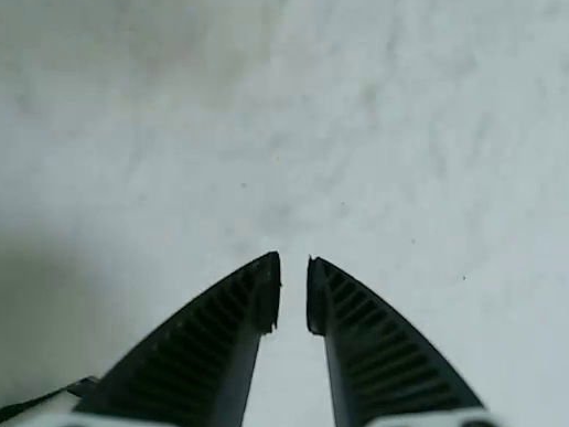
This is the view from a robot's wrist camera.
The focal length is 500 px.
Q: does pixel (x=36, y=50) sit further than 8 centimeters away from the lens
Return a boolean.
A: True
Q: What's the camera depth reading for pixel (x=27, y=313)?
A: 20.4 centimeters
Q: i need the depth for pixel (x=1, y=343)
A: 20.5 centimeters
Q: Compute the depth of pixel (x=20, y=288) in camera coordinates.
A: 20.2 centimeters
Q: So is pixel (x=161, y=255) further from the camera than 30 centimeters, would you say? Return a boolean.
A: False
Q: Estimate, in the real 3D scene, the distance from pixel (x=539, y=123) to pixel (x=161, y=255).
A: 17.1 centimeters
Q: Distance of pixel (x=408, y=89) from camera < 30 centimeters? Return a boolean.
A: True
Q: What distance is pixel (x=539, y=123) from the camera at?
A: 21.3 centimeters
